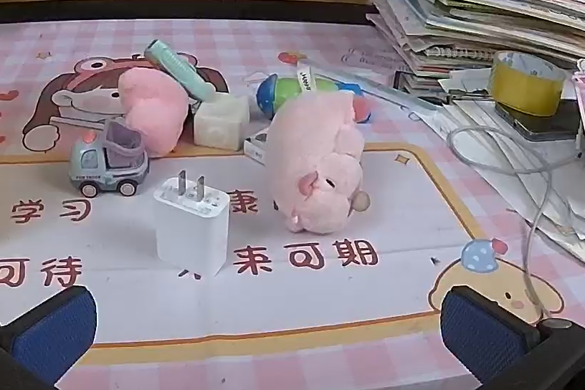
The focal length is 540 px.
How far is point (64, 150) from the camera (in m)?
0.45
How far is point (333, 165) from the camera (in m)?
0.37
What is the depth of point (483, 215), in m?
0.42
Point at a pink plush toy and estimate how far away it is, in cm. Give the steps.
Location: (315, 145)
Endpoints: (309, 91), (321, 233)
Apparent span = sqrt((321 - 309)^2 + (233 - 91)^2) = 143 px
True span: about 10.7 cm
Distance from the camera = focal length * true span / apparent span = 540 * 10.7 / 143 = 40.4 cm
